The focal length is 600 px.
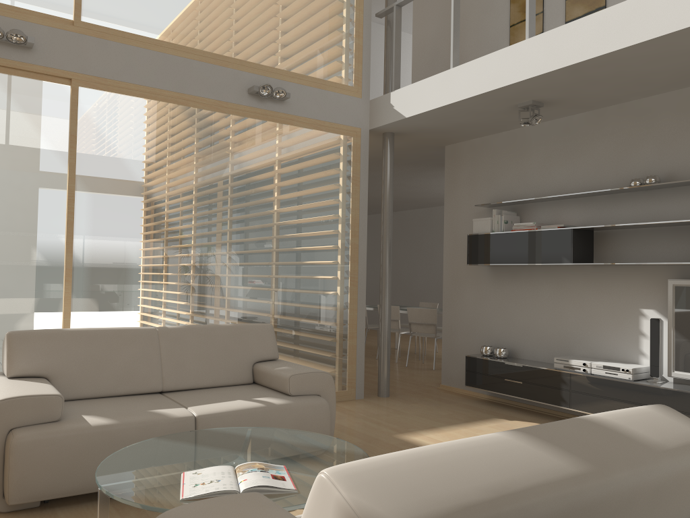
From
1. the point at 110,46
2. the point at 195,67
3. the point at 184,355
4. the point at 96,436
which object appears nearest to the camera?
the point at 96,436

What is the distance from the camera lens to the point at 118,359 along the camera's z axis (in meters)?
3.79

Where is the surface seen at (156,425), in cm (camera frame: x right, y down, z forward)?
(-102, 90, 325)

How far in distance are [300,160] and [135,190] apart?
1.55 m

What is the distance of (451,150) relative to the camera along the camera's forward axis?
662 centimetres

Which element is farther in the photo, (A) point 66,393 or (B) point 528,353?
(B) point 528,353

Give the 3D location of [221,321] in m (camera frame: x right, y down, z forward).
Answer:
(-1.06, 0.53, 5.13)

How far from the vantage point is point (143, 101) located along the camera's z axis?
4.78 meters

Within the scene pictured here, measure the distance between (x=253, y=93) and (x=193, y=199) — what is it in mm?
1101

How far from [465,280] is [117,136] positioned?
12.2ft

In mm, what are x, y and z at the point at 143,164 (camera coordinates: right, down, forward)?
(-1611, -756, 4769)

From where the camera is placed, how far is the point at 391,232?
612 cm

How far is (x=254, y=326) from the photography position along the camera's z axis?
4.42 metres

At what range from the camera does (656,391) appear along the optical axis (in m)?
4.35

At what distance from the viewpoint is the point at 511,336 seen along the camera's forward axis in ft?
19.2

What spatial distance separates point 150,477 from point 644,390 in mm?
3611

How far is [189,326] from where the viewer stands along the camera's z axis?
4.17 meters

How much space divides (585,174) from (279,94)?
9.18 feet

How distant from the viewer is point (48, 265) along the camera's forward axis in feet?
14.4

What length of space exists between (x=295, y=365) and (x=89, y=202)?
2.01m

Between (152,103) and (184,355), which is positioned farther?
(152,103)

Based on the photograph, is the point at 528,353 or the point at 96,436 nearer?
the point at 96,436

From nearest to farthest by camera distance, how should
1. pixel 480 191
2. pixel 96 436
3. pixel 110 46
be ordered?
pixel 96 436 < pixel 110 46 < pixel 480 191
